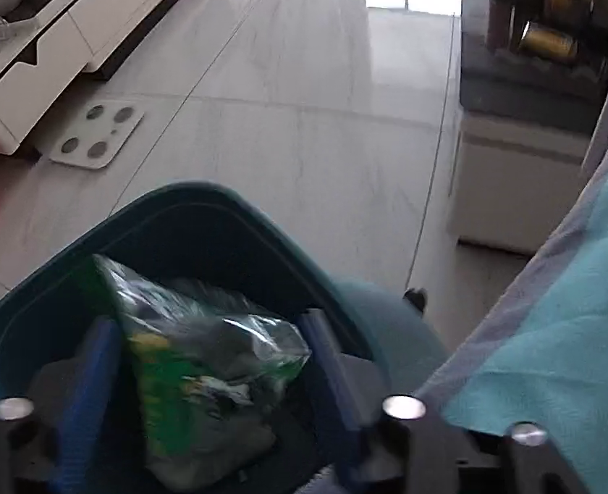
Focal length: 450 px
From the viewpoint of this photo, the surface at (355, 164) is 43in away.
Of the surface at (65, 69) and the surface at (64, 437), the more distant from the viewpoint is the surface at (65, 69).
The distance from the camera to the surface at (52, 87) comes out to 48in.
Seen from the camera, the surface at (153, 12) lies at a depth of 63in.
